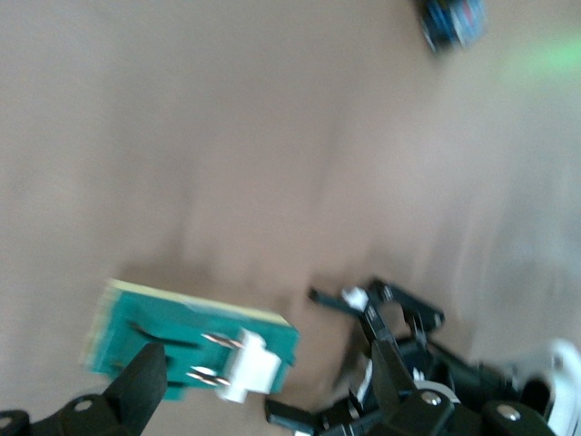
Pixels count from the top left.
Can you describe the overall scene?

A teal rectangular object with a white piece and shiny metal parts on it lies on a plain greyish-beige surface. Black mechanical parts reach in from the bottom, and a small blue object sits near the top edge. The picture is somewhat blurry, with a faint green glow at the upper right.

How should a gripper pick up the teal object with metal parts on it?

Gently by its edges, avoiding the metal parts.

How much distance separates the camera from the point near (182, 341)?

18 cm

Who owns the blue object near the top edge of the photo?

The photo can't show who owns it, so I can't tell.

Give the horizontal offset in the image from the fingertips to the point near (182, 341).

left: 4 cm

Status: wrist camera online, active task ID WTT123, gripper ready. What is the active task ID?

WTT123

